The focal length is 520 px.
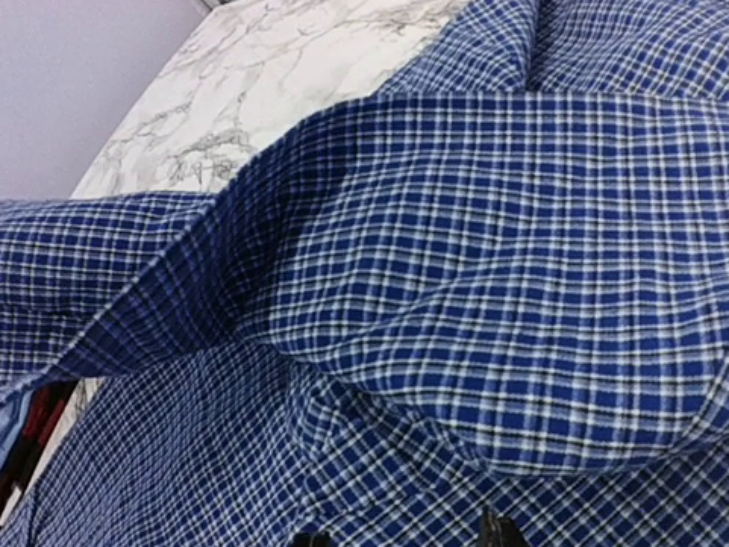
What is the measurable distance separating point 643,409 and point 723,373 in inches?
0.78

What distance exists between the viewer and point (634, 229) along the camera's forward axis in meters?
0.124

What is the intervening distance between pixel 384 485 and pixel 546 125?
0.378ft

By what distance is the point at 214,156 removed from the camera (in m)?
0.350

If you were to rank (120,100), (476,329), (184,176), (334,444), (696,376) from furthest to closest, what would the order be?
1. (120,100)
2. (184,176)
3. (334,444)
4. (476,329)
5. (696,376)

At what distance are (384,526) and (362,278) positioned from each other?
69 mm

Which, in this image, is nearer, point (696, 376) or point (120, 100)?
point (696, 376)

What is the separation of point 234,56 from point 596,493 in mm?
441

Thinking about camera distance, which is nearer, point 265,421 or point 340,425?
point 340,425

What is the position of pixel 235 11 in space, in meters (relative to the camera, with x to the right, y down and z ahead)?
(-0.143, -0.287, 0.514)

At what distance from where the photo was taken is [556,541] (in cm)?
11.9

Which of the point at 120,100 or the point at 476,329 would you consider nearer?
the point at 476,329

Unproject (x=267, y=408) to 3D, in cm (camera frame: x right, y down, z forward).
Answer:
(-3.5, 4.8, 18.1)

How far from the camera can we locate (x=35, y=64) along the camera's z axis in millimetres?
494

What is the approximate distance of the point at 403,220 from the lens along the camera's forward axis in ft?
0.471

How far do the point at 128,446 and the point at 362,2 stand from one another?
33.1 cm

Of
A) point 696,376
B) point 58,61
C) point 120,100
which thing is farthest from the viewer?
point 120,100

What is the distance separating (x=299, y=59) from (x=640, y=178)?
286 millimetres

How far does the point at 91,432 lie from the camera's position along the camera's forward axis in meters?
0.248

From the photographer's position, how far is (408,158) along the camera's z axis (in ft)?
0.504

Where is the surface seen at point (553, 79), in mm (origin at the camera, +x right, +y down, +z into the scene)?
(80, -83, 202)

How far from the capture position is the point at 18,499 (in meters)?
0.295

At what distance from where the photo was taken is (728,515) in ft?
0.319
